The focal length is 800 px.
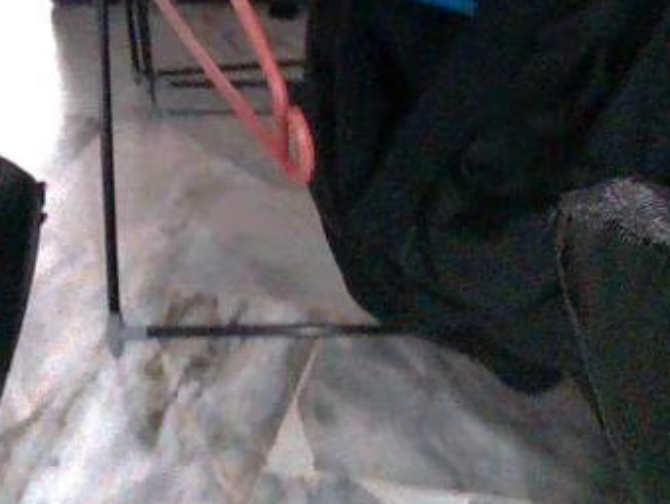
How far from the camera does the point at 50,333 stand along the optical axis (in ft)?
3.84

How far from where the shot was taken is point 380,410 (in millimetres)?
1124

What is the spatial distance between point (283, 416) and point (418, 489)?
7.59 inches

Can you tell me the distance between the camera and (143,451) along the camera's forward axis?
103.7 cm

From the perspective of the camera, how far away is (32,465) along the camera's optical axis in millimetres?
1001

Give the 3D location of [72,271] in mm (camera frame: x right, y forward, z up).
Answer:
(-429, 1273, -34)

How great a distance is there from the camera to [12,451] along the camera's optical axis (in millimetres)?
1012

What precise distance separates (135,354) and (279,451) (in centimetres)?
25.9

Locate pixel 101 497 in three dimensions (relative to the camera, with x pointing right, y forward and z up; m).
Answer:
(-0.286, 0.981, -0.299)

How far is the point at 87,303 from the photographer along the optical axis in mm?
1223

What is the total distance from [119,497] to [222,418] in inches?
6.71

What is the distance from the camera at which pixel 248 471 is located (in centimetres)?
103.3

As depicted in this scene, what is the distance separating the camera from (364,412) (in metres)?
1.12

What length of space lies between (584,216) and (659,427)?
24 mm

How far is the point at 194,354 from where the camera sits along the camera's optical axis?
1.16 metres

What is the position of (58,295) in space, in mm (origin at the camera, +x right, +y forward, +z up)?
(-437, 1232, -70)

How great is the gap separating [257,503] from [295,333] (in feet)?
0.91

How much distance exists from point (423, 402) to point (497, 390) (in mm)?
106
